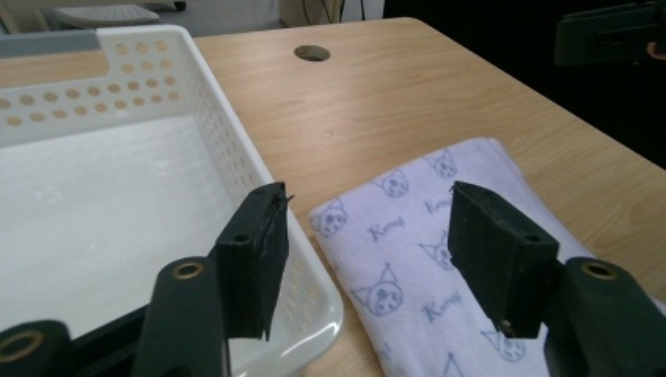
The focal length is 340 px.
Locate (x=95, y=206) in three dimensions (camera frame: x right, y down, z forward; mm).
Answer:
(-174, 13, 248)

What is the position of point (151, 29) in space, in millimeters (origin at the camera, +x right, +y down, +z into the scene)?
(-149, -131, 278)

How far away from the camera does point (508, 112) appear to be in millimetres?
412

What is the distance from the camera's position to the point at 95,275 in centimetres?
21.2

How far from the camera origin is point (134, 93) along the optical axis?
0.978 ft

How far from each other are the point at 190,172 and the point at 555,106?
0.441 meters

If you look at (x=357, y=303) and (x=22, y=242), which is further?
(x=22, y=242)

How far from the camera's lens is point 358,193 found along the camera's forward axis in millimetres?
231

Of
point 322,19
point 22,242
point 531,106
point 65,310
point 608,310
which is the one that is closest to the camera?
point 608,310

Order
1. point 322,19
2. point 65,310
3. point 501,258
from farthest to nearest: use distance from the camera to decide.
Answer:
1. point 322,19
2. point 65,310
3. point 501,258

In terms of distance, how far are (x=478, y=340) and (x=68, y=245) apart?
0.262 metres

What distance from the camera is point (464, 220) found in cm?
9.3

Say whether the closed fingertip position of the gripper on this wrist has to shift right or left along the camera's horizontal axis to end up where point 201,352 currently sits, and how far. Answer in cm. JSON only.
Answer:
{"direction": "left", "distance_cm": 2.8}

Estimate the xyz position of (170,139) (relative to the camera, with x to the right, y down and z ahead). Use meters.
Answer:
(-0.147, -0.045, 0.306)

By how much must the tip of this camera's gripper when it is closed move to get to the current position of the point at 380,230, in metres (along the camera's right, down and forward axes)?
(0.021, 0.019, 0.104)

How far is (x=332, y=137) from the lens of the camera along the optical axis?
0.338m

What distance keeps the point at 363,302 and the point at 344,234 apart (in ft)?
0.140

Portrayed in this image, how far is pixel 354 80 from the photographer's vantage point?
0.422 m

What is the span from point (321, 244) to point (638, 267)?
0.253 metres

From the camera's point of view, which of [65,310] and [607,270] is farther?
[65,310]

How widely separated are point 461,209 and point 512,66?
3.484ft

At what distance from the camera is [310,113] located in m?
0.362

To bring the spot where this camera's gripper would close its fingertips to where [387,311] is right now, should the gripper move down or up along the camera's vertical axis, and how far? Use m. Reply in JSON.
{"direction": "down", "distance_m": 0.062}

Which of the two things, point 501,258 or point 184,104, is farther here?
point 184,104

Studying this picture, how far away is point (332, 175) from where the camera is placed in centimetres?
30.1

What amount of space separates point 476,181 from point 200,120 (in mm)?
238

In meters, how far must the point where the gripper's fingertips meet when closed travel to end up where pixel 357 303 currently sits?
0.104
